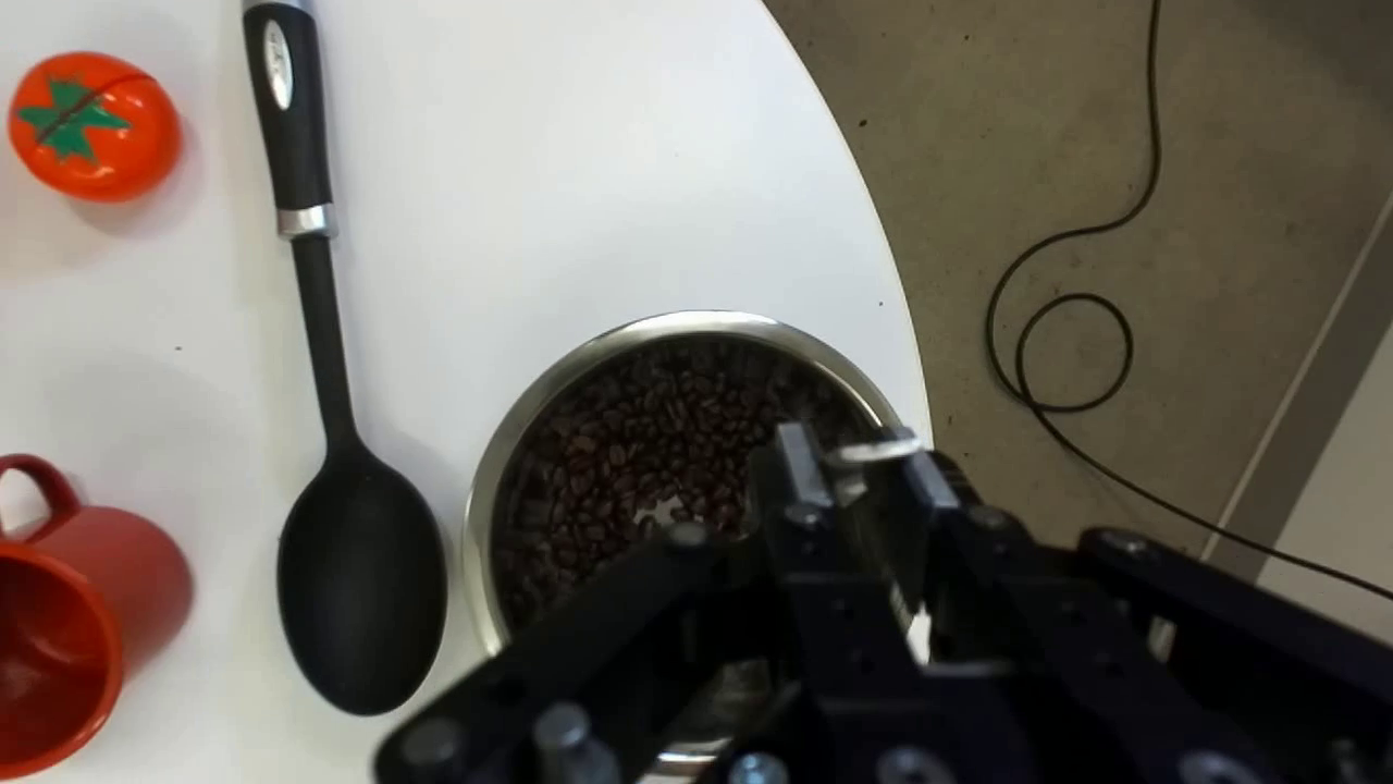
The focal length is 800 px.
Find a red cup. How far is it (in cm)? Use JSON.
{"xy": [135, 577], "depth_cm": 32.3}
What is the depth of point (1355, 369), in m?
1.257
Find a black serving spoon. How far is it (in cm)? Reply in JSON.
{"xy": [359, 577], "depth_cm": 35.3}
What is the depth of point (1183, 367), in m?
1.319
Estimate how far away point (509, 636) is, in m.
0.333
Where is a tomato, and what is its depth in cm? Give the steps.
Pixel: (93, 125)
Endpoints: (69, 196), (122, 59)
Apparent span = √((122 − 69)² + (196 − 59)²) = 147 px
Real span ≈ 5.8 cm
Distance = focal length × real span / apparent span = 800 × 5.8 / 147 = 31.6 cm
